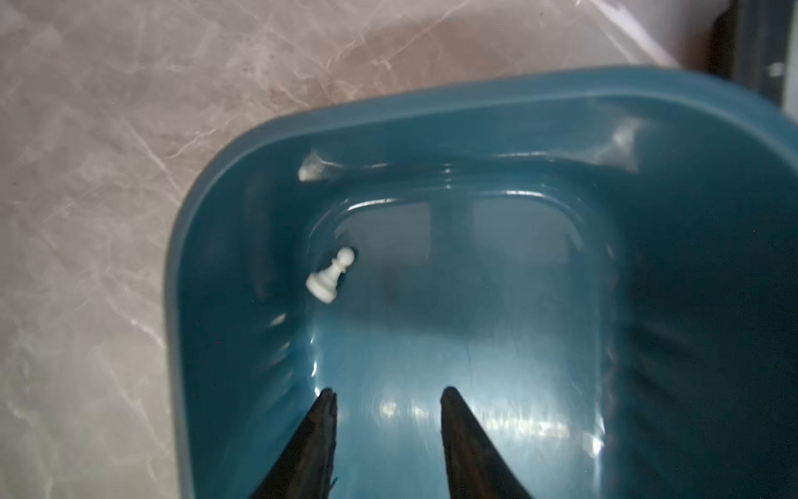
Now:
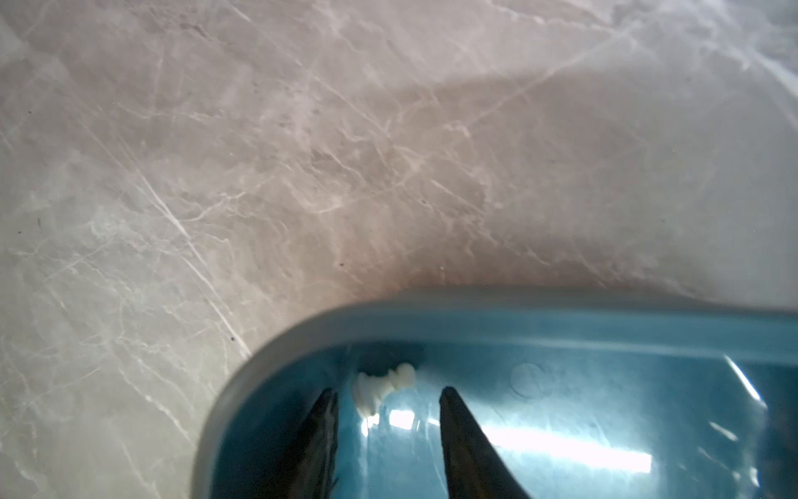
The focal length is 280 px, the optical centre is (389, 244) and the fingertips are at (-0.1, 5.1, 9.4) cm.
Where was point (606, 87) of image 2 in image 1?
[486, 23]
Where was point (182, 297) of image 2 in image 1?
[163, 226]
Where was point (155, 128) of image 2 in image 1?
[138, 81]
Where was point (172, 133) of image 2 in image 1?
[153, 84]
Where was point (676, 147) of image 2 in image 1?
[536, 65]
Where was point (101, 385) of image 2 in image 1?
[90, 315]
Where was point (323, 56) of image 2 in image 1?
[277, 11]
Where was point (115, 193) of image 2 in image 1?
[103, 140]
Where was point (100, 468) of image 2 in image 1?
[89, 394]
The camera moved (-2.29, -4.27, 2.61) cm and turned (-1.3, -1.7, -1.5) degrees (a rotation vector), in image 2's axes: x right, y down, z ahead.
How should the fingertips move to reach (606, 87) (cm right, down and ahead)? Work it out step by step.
Same point in image 1: (486, 23)
Lens distortion: small
Corrected for the turn = (486, 23) rotated by (1.3, 1.7, 1.5) degrees = (503, 13)
Shift in x = 503 − 606 = -103 px
Pixels from centre = 503 − 389 = 114 px
Depth = (focal length × move right − pixels from centre × move ahead) / shift = (280 × (-2.29) − 114 × 2.61) / (-103) = (-641.2 − 297.54) / (-103) = -938.74 / (-103) = 9.1 cm
Right of the camera ≈ 7.1 cm
Down from the camera ≈ -4.8 cm
Offset = (right, down, depth) − fingertips = (7.1, -4.8, 9.1) − (-0.1, 5.1, 9.4) = (7.2, -9.9, -0.3) cm
Would the fingertips close on that exact spot? no
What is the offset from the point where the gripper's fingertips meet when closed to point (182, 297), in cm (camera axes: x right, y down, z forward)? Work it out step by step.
Same point in image 1: (163, 226)
Lens distortion: small
Corrected for the turn = (163, 226) rotated by (1.3, 1.7, 1.5) degrees = (177, 214)
Shift in y = 214 − 297 = -83 px
Pixels from centre = 214 − 244 = -30 px
Depth = (focal length × move down − pixels from centre × move ahead) / shift = (280 × (-4.27) − (-30) × 2.61) / (-83) = (-1195.6 − (-78.3)) / (-83) = -1117.3 / (-83) = 13.5 cm
Right of the camera ≈ -10.0 cm
Down from the camera ≈ 2.4 cm
Offset = (right, down, depth) − fingertips = (-10.0, 2.4, 13.5) − (-0.1, 5.1, 9.4) = (-9.9, -2.7, 4.1) cm
Would the fingertips close on that exact spot? no
